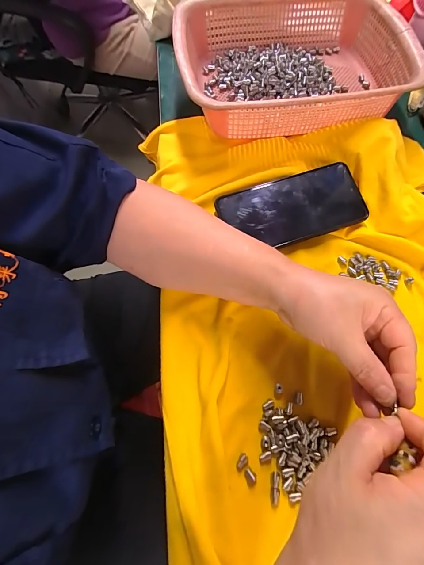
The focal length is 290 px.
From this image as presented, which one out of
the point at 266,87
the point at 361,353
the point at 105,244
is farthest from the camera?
the point at 266,87

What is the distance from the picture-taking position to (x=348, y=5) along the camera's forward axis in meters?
0.350

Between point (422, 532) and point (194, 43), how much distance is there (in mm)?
537

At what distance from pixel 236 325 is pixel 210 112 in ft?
0.806

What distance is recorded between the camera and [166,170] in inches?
13.84

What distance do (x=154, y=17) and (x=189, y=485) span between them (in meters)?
0.592

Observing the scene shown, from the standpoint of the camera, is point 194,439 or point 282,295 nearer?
point 282,295

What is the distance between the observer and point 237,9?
0.361 meters

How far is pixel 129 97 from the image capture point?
130.2 centimetres

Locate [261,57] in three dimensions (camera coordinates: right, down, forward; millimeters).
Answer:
(71, -313, 362)

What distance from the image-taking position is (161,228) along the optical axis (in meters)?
0.245

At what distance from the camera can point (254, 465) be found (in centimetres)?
25.1

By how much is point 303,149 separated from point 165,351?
28.7 cm

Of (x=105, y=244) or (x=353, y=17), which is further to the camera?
(x=353, y=17)

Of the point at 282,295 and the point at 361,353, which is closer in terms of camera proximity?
the point at 361,353

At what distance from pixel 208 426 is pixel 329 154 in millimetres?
324

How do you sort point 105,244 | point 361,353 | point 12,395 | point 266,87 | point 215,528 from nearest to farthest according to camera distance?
point 361,353
point 12,395
point 215,528
point 105,244
point 266,87

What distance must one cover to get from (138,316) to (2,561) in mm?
291

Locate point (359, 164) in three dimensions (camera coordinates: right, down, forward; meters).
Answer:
(0.176, -0.141, 0.307)

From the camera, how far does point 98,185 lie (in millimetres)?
244

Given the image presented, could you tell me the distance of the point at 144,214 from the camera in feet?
0.817

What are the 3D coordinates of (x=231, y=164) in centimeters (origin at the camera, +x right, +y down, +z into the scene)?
(2.7, -14.8, 34.3)

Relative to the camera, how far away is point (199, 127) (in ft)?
1.203
